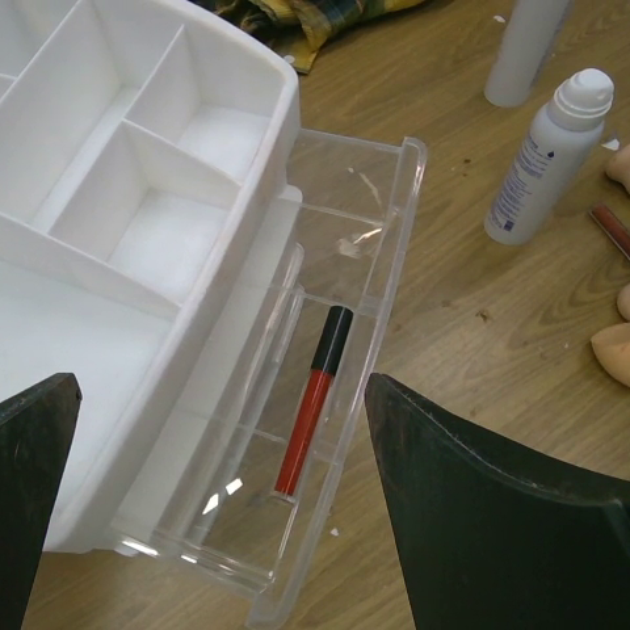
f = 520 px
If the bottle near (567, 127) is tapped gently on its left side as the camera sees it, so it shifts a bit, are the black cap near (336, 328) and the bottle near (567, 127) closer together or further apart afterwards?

further apart

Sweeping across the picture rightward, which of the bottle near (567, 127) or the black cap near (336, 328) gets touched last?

the bottle

